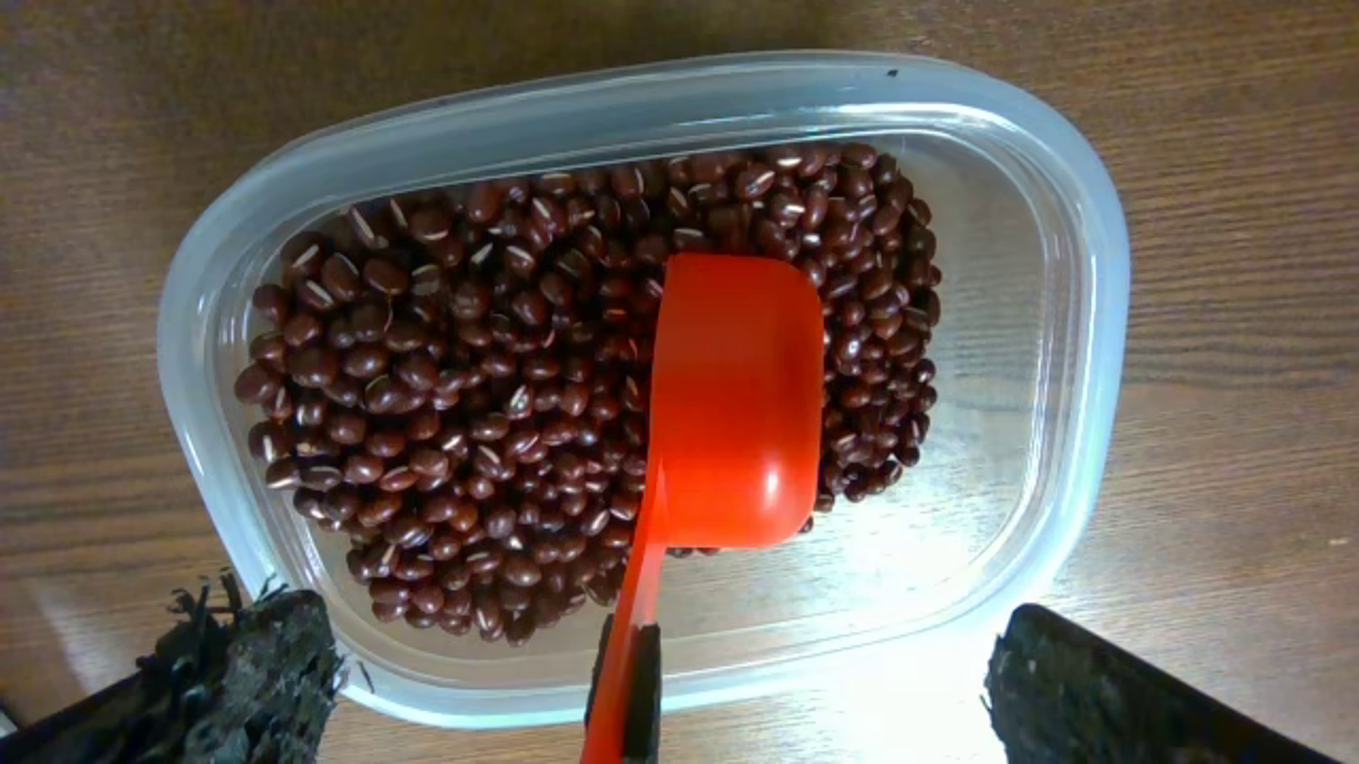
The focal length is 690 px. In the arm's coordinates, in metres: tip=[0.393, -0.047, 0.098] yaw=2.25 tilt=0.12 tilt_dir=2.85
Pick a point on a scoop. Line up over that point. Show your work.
Scoop: at (733, 453)
Spot straight below the gripper: (656, 513)
Gap right in the picture ≈ 0.014 m
Gap up in the picture ≈ 0.012 m
Picture right, in the arm's axes = (cos(yaw), sin(yaw)) = (cos(2.25), sin(2.25)) = (-0.628, 0.778)
Picture up, in the arm's axes = (-sin(yaw), cos(yaw)) = (-0.778, -0.628)
Move = gap right × picture right + gap up × picture up = 0.014 × (-0.628, 0.778) + 0.012 × (-0.778, -0.628) = (-0.018, 0.003) m
New position = tip + move = (0.393, -0.047) + (-0.018, 0.003) = (0.375, -0.044) m
Distance to move = √((-0.018)² + 0.003²) = 0.018 m
Lined up before the move (within 0.02 m)? 0.018 < 0.02, so yes
